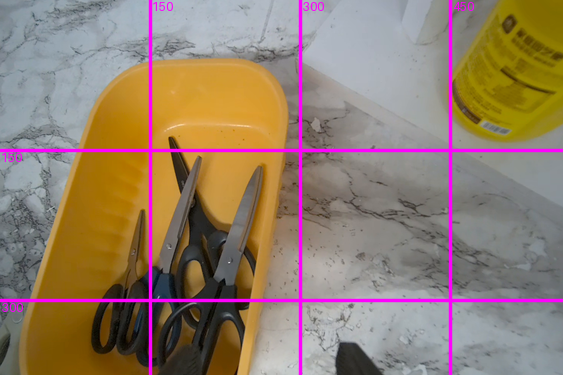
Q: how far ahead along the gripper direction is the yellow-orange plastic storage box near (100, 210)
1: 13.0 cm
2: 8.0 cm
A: 1
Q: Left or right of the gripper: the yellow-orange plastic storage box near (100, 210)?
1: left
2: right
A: 1
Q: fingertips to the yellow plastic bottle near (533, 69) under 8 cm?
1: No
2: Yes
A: 1
